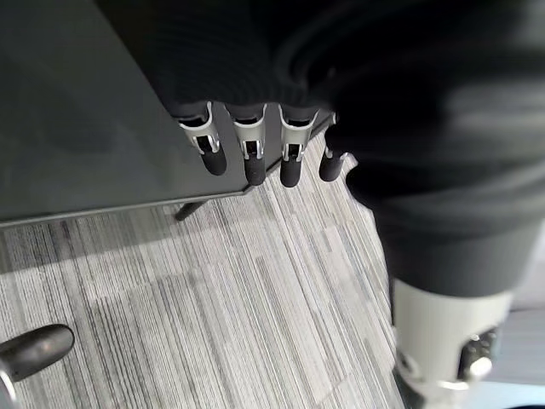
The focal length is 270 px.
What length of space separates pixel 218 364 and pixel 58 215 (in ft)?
1.469

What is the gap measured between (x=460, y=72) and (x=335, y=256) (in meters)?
0.954

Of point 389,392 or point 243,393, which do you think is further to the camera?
point 389,392

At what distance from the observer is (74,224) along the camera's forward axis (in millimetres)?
531

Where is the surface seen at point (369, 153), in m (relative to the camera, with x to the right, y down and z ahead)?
(0.021, -0.015, 0.060)

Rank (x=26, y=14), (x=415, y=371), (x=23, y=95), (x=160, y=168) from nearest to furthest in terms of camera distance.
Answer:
(x=415, y=371)
(x=26, y=14)
(x=23, y=95)
(x=160, y=168)

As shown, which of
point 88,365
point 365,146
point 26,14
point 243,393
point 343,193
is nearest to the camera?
point 365,146

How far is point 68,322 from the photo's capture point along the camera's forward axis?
473mm

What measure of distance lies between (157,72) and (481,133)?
7.7 cm

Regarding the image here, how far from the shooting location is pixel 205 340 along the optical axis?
0.606 m

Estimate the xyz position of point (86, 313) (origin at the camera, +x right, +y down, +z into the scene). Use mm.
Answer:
(-356, 171, 493)

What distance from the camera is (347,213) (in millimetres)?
1102

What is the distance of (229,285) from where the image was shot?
2.256ft

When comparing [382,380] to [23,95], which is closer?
[23,95]

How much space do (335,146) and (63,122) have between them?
230 mm

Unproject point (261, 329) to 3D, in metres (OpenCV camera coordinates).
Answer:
(-0.046, 0.285, 0.700)

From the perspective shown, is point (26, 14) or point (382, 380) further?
point (382, 380)

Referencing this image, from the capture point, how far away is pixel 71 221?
529 millimetres

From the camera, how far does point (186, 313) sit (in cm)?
59.9

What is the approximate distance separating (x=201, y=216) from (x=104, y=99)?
1.737ft

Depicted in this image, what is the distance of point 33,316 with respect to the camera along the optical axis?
448mm

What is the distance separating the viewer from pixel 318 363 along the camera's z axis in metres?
0.773

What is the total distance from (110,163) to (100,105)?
9.1cm
